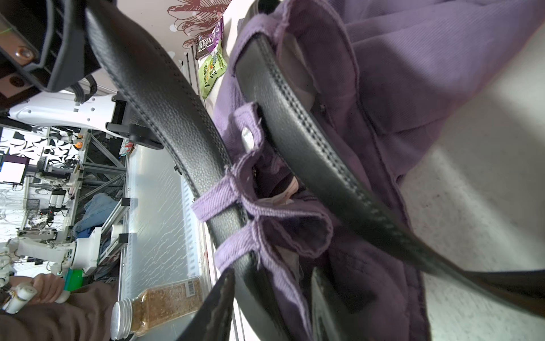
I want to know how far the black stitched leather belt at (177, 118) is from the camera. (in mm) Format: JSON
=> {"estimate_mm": 98}
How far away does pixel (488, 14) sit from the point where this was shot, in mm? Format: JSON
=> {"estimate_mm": 102}
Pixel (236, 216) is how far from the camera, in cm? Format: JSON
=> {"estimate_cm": 9.5}
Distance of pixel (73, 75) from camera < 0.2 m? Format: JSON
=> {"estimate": true}
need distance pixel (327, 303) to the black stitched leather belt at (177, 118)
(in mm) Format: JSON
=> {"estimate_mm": 102}
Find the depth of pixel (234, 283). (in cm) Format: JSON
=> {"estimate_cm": 9.1}
